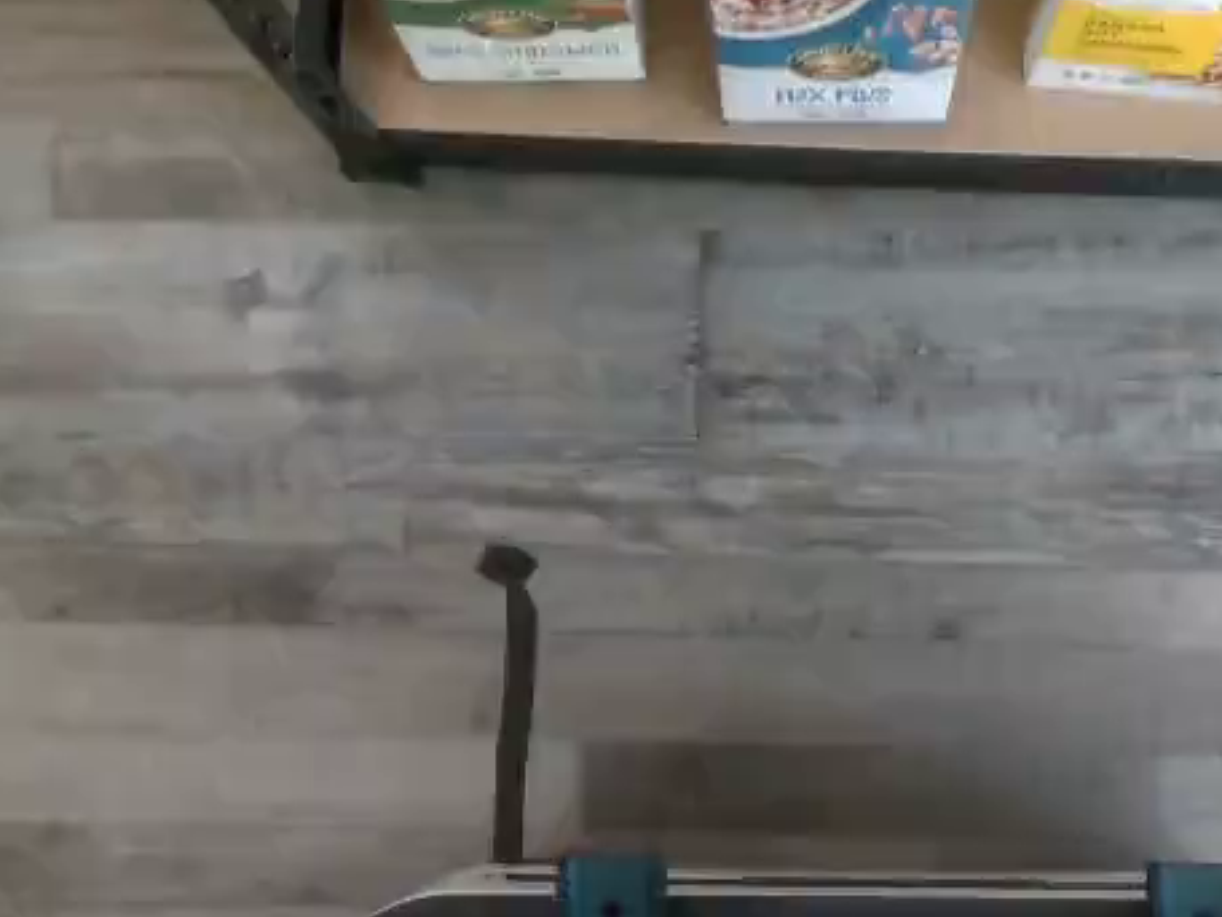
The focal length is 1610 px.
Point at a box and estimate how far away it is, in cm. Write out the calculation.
Pixel: (470, 30)
Edge pixels: (397, 30), (639, 30)
Apparent span = 639 - 397 = 242 px
Real span ≈ 12.5 cm
Distance = focal length · real span / apparent span = 1610 · 12.5 / 242 = 83.2 cm
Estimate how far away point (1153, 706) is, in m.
0.983
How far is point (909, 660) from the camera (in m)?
0.987
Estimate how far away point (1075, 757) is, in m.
0.984
